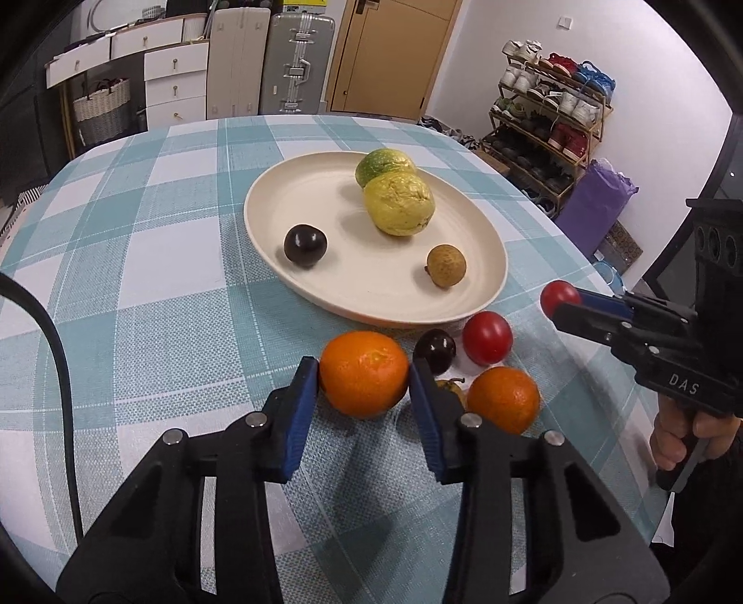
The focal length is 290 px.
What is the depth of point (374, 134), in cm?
39.2
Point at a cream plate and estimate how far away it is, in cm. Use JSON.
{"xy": [297, 186], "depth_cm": 22.8}
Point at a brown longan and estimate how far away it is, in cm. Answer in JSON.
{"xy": [446, 266], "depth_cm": 17.8}
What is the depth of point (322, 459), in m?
0.112
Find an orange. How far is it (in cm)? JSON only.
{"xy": [365, 379], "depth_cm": 10.9}
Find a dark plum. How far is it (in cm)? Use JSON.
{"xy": [305, 245], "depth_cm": 16.4}
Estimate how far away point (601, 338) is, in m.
0.120
